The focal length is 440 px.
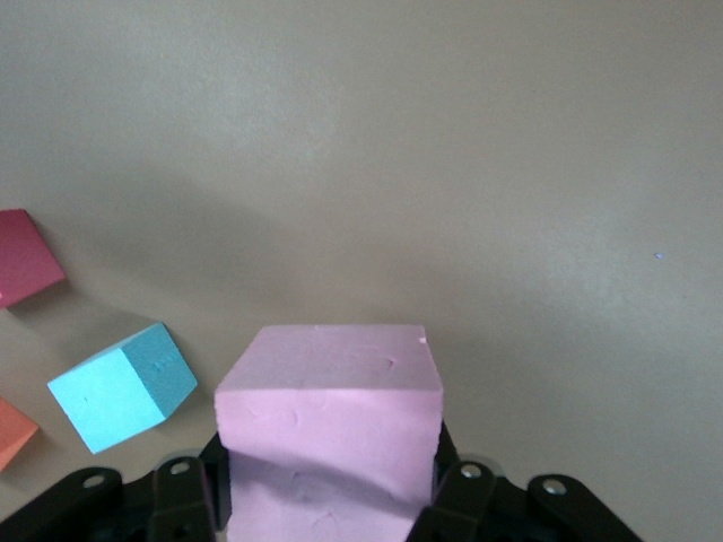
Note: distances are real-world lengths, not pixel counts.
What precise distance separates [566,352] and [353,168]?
0.719ft

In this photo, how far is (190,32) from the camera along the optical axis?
11.93 inches

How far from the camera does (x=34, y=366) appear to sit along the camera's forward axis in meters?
0.355

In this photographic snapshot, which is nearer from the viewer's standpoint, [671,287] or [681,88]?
[681,88]

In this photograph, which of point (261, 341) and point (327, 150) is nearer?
point (261, 341)

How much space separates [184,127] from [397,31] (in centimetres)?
16.5

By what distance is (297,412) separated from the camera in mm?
120

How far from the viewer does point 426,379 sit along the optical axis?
0.403 feet

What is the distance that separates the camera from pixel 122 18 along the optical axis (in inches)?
11.90

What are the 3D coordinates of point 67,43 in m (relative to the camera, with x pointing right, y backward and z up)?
(-0.210, -0.306, 0.164)

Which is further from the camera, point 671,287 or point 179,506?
point 671,287

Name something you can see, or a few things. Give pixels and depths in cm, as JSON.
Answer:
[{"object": "light blue block", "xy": [119, 387], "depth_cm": 29.4}, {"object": "pink block", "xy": [328, 422], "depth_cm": 12.0}]

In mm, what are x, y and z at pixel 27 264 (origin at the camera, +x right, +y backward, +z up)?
(-241, -310, 8)

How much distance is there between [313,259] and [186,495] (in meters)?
0.241

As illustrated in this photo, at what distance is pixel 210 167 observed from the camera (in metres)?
0.321

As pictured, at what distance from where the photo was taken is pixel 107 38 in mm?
305

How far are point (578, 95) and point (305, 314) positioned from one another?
255 mm

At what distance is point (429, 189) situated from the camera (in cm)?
32.1
